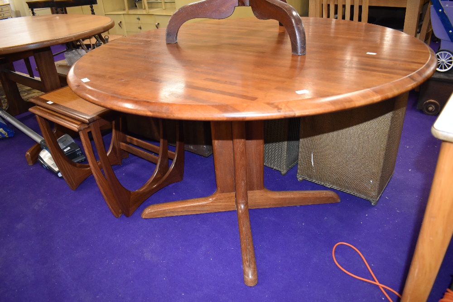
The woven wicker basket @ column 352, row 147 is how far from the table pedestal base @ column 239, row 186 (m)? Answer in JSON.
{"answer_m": 0.48}

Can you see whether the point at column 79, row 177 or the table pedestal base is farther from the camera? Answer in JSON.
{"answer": "point at column 79, row 177"}

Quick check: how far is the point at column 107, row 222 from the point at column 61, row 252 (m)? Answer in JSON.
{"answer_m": 0.22}

